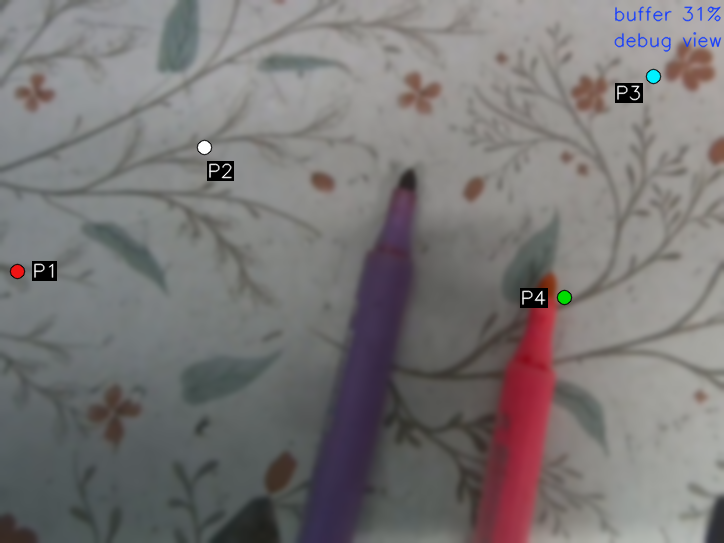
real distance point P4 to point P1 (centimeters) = 17.4
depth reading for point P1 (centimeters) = 19.5
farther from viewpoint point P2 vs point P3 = point P2
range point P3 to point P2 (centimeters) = 15.2
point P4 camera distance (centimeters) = 15.3
